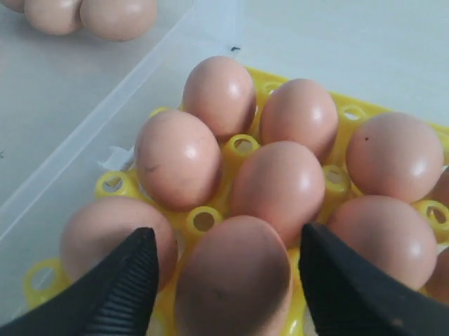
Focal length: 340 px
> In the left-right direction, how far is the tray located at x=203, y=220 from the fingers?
1.0 cm to the left
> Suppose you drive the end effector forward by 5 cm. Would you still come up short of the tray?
No
